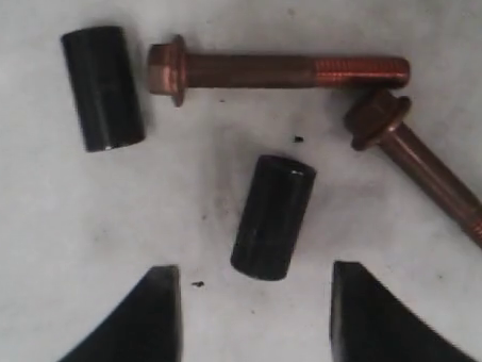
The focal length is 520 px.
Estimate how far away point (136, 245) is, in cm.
16.0
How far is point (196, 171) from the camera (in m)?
0.155
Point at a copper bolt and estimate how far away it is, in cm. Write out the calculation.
Position in the image: (178, 69)
Endpoints: (148, 71), (410, 71)
Size in the image = 410 - 148 = 262 px
Physical size ~ 7.0 cm
Distance from the camera = focal length * physical size / size in the image = 520 * 7.0 / 262 = 13.9 cm
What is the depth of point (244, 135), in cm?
15.3
